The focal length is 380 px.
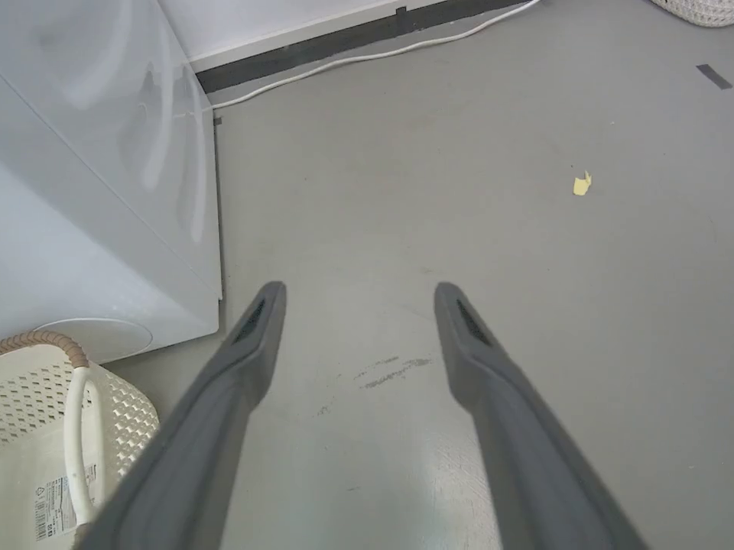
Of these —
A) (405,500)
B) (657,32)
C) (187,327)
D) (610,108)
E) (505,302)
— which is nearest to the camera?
(405,500)

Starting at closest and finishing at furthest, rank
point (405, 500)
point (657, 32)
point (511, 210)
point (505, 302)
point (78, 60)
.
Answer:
point (78, 60) < point (405, 500) < point (505, 302) < point (511, 210) < point (657, 32)

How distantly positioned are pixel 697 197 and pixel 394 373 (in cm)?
45.1

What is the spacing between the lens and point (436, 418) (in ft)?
1.279

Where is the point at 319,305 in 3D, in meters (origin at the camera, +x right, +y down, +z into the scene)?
(-0.061, 0.038, 0.469)

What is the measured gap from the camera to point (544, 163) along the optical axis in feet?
1.766

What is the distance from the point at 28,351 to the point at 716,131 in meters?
0.884

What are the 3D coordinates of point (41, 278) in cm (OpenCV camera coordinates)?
(-25.6, 0.3, 27.5)

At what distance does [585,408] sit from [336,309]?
28.4cm

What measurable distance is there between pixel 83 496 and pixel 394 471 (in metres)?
0.259

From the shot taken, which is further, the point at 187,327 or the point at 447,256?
the point at 447,256

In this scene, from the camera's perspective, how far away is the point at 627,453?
35.5cm

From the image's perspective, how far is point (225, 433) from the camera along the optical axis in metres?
0.065

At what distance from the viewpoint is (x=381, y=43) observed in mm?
698

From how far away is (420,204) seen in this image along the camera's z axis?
1.732 ft

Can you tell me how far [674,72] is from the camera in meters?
0.598

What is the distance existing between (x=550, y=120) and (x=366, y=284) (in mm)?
390

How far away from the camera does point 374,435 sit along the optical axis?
38.8 cm

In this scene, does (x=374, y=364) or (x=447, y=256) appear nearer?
(x=374, y=364)

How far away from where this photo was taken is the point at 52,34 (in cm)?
25.9

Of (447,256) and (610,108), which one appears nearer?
(447,256)

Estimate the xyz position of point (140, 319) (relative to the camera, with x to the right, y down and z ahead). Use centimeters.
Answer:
(-22.7, 4.4, 36.1)

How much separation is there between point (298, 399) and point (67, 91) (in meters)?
0.351
